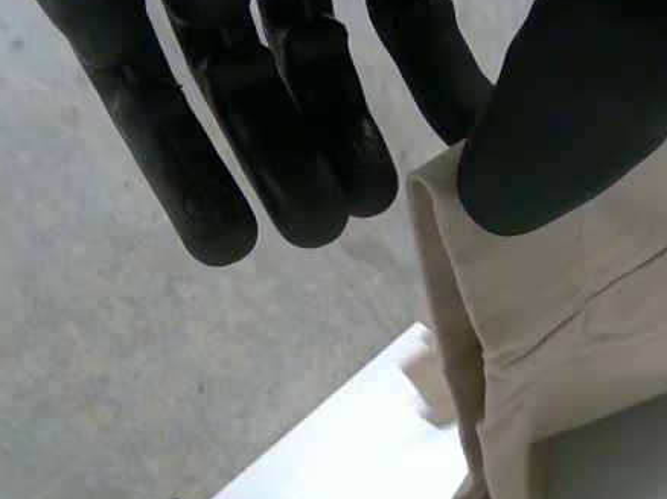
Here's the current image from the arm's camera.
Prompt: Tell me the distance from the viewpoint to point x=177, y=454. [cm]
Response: Roughly 64.4 centimetres from the viewpoint.

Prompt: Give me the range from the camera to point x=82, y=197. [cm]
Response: 62.8 centimetres or so.

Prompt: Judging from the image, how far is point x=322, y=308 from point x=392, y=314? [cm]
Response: Straight line: 8.5 centimetres.

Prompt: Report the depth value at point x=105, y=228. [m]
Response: Its depth is about 0.633 metres.

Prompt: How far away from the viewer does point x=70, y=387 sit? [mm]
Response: 622 millimetres from the camera.

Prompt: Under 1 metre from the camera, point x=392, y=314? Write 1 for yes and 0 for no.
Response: 1

